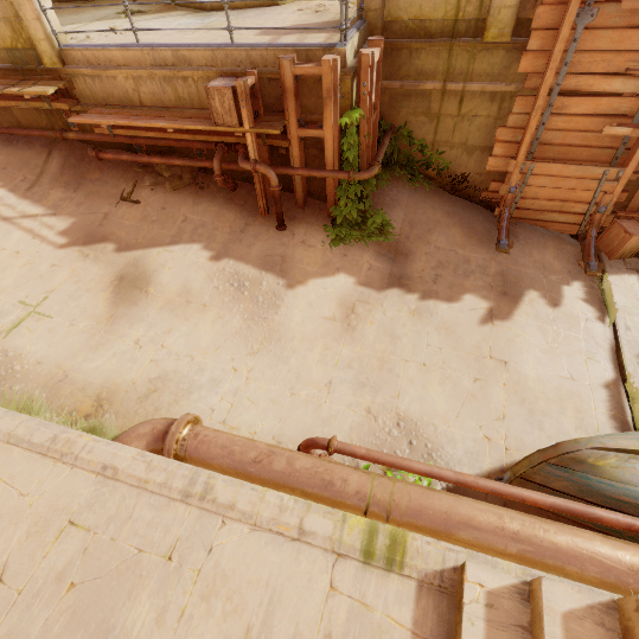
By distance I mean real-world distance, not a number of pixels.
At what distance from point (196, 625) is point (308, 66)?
763 centimetres

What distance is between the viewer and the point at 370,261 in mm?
8033

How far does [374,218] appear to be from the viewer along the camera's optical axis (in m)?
8.43

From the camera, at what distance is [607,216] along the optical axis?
8887 millimetres

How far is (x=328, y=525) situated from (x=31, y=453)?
3307mm

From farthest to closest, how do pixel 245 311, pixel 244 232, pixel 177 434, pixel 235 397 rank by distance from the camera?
pixel 244 232 → pixel 245 311 → pixel 235 397 → pixel 177 434

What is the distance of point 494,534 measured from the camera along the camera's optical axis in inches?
153

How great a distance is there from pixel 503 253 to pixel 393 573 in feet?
23.7

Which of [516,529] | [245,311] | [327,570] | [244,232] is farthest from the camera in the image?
[244,232]

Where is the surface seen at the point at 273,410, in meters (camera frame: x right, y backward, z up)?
(-0.75, -6.03, -1.49)

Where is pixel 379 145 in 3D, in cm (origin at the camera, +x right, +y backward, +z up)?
(129, -841, 373)

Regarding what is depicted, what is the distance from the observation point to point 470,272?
26.5 ft

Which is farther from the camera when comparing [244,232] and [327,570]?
[244,232]

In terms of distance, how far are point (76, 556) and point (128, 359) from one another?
359 cm

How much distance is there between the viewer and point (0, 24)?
7871 millimetres

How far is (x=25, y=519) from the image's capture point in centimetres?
350

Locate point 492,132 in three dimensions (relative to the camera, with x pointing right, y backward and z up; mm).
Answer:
(3696, -8464, 3988)

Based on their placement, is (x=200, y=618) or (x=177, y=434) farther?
(x=177, y=434)

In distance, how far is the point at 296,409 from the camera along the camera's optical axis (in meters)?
6.07

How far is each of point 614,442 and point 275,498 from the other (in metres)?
4.14

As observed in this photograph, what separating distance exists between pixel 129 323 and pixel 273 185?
12.4 ft

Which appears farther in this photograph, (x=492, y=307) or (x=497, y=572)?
(x=492, y=307)

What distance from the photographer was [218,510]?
3.48 metres
